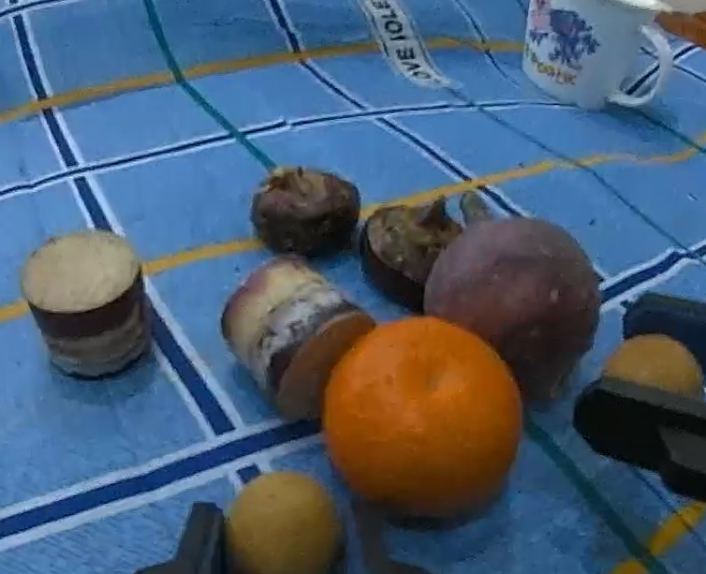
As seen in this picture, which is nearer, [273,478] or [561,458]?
[273,478]

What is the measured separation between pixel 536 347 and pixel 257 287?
7.2 centimetres

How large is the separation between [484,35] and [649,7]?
0.434ft

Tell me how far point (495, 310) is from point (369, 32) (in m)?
0.282

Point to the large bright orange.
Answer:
[422, 416]

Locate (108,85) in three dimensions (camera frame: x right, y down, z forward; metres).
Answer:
(-0.131, -0.117, 0.285)

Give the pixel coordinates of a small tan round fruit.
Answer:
(285, 533)

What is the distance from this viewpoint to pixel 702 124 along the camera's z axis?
1.196ft

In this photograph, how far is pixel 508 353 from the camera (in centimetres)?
14.1

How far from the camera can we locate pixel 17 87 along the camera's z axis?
264mm

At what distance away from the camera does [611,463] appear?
149 mm

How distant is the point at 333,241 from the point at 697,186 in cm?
25.9

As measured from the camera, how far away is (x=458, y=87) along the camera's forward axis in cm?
35.6

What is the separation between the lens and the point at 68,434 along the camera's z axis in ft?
0.434

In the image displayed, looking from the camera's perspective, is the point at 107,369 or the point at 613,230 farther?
the point at 613,230

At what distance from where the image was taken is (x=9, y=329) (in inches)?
6.17

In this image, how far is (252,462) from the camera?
0.439 ft

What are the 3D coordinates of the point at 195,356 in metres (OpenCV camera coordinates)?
(-0.045, 0.019, 0.158)

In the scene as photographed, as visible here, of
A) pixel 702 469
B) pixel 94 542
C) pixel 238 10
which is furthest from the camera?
pixel 238 10
